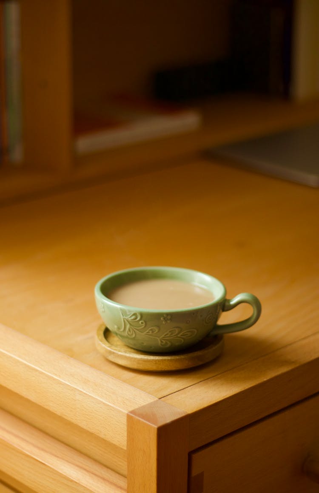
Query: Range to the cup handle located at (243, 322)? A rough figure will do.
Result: 38 in
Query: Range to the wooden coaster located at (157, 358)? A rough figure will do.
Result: 37 in
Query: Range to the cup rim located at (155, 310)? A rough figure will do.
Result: 36 in
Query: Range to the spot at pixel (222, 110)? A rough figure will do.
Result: 73 in
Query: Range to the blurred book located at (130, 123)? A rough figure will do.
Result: 64 in
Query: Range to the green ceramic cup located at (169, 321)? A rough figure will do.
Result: 36 in
